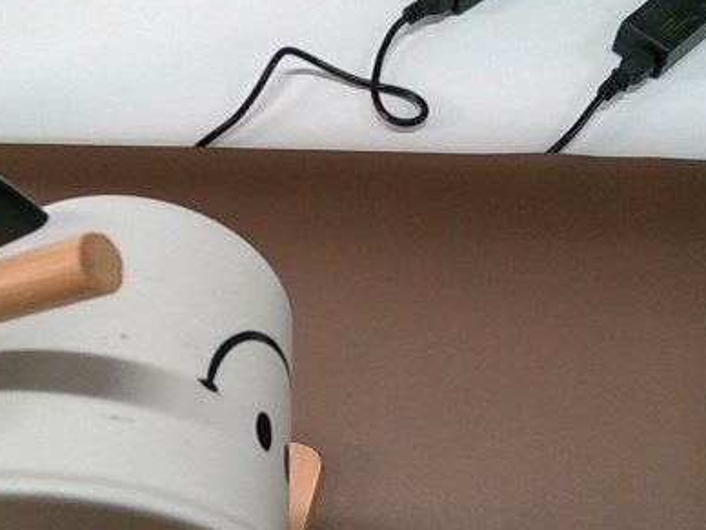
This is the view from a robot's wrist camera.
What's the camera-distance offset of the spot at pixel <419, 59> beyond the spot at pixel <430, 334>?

Estimated 4.8 in.

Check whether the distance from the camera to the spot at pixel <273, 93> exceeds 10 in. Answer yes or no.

Yes

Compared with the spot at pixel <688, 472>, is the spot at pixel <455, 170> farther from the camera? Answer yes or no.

Yes

